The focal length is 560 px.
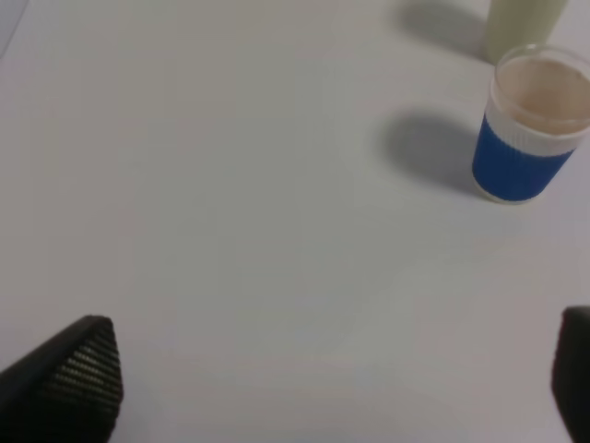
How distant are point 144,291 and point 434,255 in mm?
185

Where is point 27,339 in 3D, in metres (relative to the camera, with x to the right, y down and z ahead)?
(-0.154, 0.064, 0.319)

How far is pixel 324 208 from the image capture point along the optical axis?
0.39 m

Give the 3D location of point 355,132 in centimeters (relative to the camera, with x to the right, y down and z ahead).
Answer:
(4.3, -7.2, 43.8)

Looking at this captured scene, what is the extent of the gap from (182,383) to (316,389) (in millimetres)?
73

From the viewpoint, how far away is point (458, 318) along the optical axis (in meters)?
0.34

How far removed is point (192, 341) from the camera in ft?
1.05

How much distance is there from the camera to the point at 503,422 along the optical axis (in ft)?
0.98

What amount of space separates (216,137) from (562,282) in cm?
26.2

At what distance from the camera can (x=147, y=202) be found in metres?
0.39

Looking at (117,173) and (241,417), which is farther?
(117,173)

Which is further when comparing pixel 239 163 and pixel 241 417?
pixel 239 163

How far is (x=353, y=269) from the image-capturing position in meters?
0.36

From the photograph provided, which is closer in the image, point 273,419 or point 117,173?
point 273,419

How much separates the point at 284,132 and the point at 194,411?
0.22 metres

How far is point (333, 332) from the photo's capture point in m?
0.33

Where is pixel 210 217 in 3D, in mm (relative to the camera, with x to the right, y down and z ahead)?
(-61, -5, 379)

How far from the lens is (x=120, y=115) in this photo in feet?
1.45

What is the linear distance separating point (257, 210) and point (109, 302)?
0.369ft

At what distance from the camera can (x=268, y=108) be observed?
452 millimetres

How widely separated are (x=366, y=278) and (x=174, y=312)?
0.12 meters
